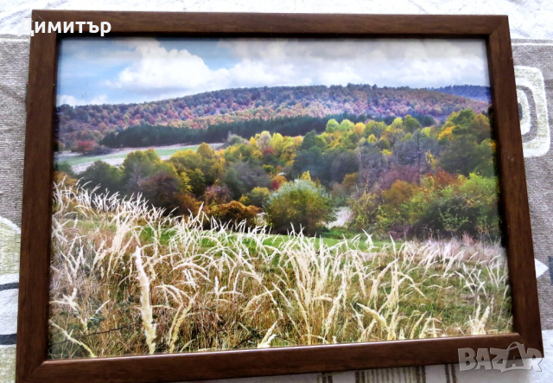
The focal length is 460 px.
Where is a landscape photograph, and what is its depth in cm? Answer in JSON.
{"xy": [273, 196], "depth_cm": 29.9}
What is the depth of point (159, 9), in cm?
31.3
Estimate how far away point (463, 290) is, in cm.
30.0
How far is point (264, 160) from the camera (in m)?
0.303
